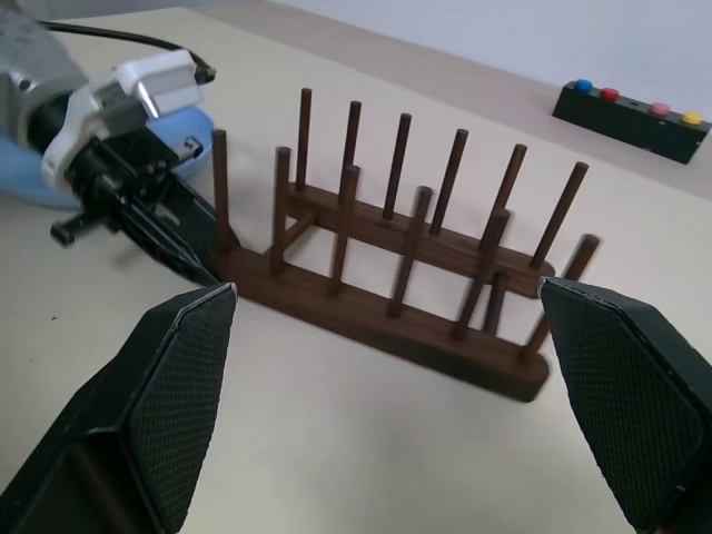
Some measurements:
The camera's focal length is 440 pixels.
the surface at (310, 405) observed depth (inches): 9.1
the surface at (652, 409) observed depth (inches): 2.6
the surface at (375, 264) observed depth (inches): 12.9
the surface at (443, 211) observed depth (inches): 13.2
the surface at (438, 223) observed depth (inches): 13.2
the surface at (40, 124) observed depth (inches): 10.0
